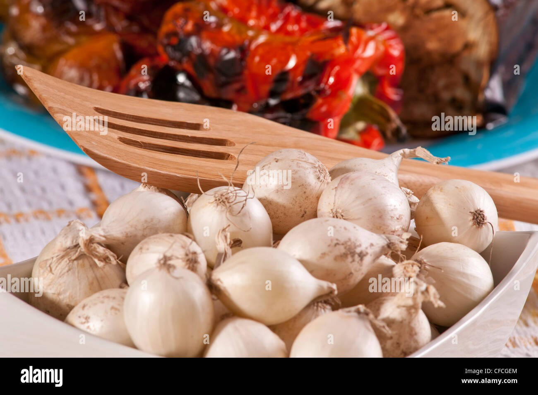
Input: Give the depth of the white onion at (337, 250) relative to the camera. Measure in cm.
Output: Somewhere near 26.8 centimeters.
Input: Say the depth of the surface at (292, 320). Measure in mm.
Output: Its depth is about 264 millimeters.
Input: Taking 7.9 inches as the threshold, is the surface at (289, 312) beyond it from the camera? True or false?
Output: true
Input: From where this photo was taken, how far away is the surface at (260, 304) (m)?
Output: Depth: 0.253 meters.
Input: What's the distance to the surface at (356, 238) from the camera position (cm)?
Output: The depth is 27.2 centimeters.
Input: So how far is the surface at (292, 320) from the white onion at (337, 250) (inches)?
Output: Approximately 1.1 inches.
